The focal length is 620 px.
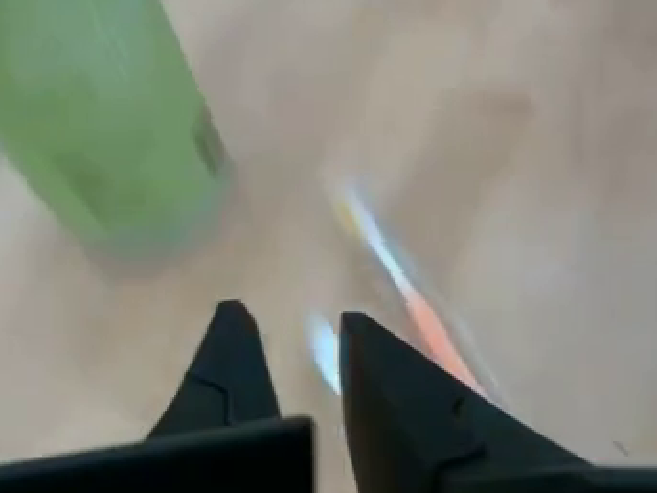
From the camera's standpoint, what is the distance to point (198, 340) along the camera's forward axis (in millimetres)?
314

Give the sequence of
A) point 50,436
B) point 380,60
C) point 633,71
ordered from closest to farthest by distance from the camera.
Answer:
point 50,436 < point 633,71 < point 380,60

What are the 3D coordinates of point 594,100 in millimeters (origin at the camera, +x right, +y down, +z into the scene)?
(149, -82, 360)

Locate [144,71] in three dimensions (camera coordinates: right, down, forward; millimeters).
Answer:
(-83, -78, 269)

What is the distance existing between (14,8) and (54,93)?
0.128 feet

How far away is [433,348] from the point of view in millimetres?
289

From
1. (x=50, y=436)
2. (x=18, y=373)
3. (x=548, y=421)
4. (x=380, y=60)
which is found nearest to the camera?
(x=548, y=421)

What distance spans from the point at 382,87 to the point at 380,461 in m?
0.341

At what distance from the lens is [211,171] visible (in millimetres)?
342

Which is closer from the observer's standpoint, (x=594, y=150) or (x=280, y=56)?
(x=594, y=150)

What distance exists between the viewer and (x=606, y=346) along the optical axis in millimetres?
276

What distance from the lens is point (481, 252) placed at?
0.314 meters

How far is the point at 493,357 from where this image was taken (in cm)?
28.2

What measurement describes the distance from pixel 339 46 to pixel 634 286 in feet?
0.815

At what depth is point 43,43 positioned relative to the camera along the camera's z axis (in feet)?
0.742

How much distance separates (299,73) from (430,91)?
0.302 ft

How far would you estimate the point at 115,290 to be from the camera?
0.342 metres

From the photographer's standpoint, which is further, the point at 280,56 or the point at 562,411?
the point at 280,56

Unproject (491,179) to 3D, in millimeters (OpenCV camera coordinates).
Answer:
(86, -36, 340)

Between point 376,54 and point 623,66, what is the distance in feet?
0.491

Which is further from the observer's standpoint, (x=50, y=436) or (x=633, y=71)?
(x=633, y=71)

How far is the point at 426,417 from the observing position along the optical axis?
77mm

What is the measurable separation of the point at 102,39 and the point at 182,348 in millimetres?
154
